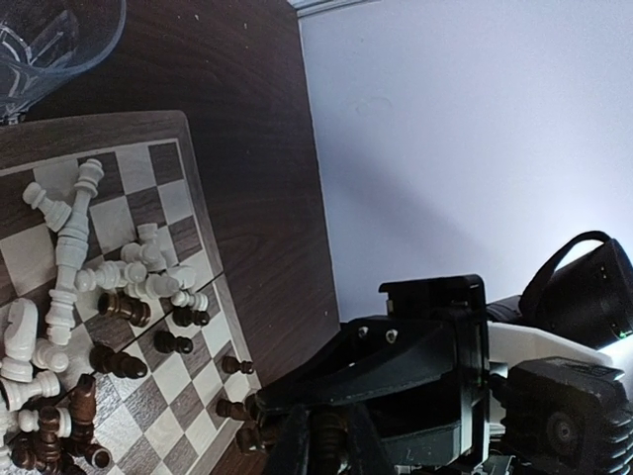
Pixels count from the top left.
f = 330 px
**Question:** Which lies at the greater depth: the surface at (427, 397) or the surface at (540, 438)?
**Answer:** The surface at (427, 397) lies farther out.

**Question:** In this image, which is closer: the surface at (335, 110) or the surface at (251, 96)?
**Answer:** The surface at (251, 96) is nearer the lens.

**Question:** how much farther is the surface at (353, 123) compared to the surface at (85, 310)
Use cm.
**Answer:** About 48 centimetres further away.

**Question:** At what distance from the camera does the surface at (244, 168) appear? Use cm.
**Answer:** 37 centimetres.

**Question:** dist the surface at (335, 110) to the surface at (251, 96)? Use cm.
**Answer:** Best guess: 28 centimetres.

